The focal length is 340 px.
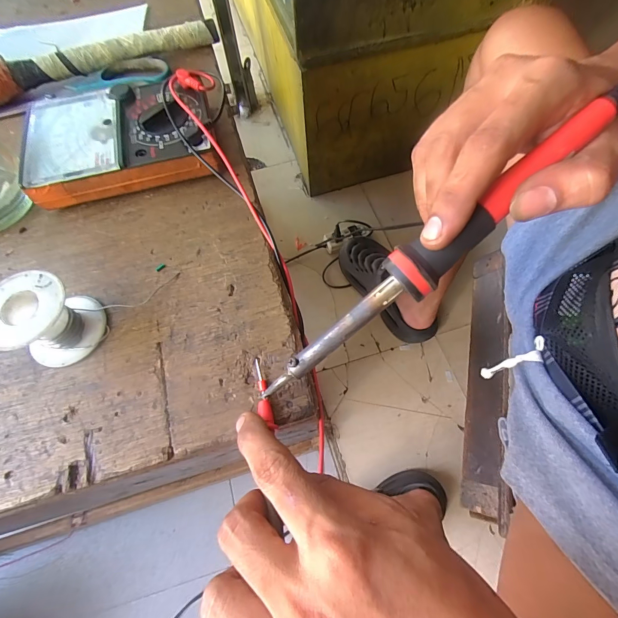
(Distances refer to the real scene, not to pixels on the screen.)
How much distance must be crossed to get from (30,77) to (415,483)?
2.436 ft

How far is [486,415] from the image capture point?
439mm

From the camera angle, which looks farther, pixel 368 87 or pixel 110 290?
pixel 368 87

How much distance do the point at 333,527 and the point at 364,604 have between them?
0.025 metres

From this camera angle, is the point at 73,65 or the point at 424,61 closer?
the point at 73,65

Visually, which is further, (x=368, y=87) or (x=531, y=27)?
(x=368, y=87)

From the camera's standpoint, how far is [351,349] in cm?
73.8

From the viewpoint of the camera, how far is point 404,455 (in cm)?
64.9

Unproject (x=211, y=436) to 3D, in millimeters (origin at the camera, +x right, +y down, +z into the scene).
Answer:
(-58, 76, 204)

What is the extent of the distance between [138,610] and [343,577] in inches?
33.41

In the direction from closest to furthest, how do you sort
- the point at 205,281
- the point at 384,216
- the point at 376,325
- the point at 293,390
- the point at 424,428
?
the point at 293,390
the point at 205,281
the point at 424,428
the point at 376,325
the point at 384,216

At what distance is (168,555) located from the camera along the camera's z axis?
0.739 meters

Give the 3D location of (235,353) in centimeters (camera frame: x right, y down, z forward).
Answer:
(-4.8, 2.9, 22.6)

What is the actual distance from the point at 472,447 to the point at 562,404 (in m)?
0.179

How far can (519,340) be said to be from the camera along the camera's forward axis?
1.172ft

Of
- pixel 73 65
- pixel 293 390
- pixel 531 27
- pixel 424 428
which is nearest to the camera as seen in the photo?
pixel 293 390

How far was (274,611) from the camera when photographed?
128mm

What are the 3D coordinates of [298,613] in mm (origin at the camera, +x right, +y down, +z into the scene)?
(-4, 110, 123)

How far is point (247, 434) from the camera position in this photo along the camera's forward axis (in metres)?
0.178

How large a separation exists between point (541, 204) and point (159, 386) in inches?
9.21

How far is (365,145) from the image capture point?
0.821 metres

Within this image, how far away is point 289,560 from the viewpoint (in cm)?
13.6
